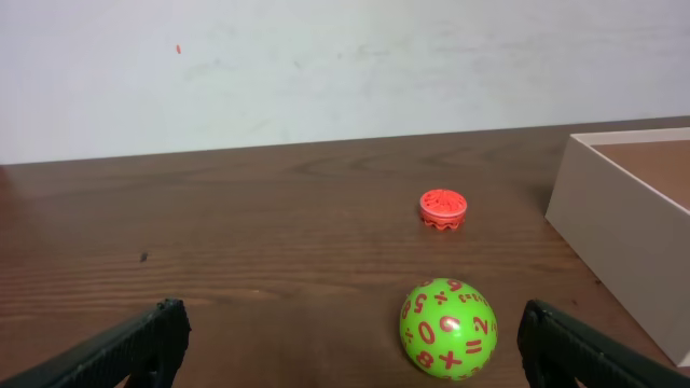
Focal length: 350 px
Considering only the image's vertical axis, the way the green ball lies from the orange disc is down.
With respect to the fingertips, the green ball shows up on the right side of the frame.
Keeping the gripper fixed, to line up with it the orange disc would have to be pushed in this view to the left.
Pushing the green ball to the orange disc moves it, in depth from the camera, farther
